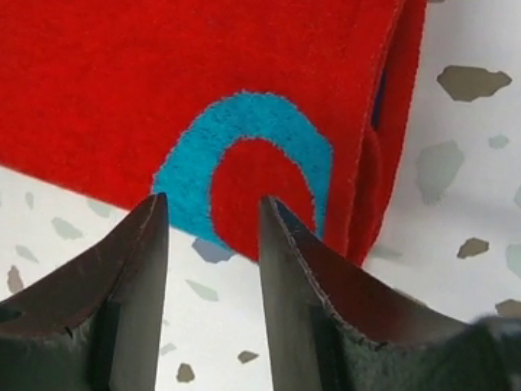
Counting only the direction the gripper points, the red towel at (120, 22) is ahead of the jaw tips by 72mm.
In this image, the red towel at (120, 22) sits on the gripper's left.
